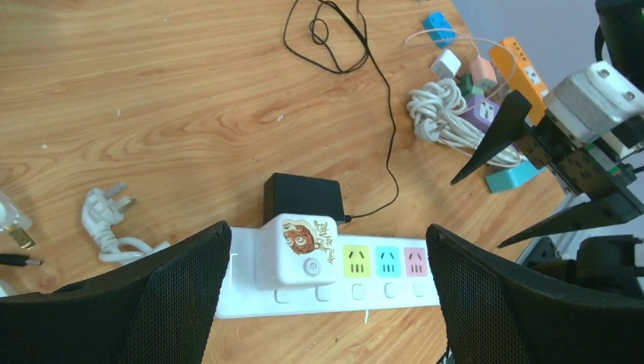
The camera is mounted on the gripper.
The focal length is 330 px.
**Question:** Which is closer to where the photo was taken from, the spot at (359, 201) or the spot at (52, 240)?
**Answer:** The spot at (52, 240) is nearer the lens.

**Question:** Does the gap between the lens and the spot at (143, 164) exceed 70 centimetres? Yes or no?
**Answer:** no

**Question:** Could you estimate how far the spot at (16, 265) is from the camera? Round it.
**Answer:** I'd estimate 24 centimetres.

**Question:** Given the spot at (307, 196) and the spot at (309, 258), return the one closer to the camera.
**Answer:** It looks like the spot at (309, 258) is nearer.

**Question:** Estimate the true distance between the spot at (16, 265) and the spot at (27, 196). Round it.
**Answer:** approx 5 centimetres

